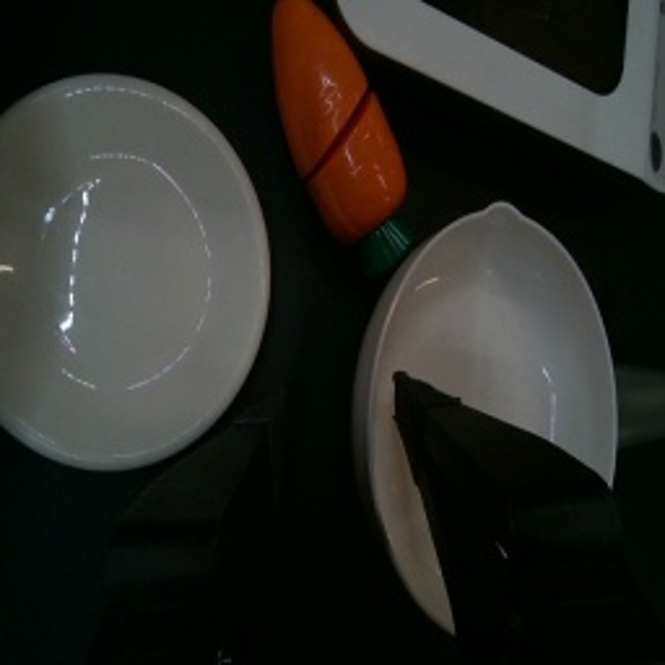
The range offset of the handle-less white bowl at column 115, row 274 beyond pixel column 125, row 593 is 53 mm.
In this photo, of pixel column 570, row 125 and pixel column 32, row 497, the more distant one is pixel column 570, row 125.
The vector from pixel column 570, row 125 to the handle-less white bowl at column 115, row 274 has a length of 160 mm.
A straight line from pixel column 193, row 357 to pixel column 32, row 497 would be 55 mm long.
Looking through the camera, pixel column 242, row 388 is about 134 mm away.
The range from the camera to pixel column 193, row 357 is 126 mm.
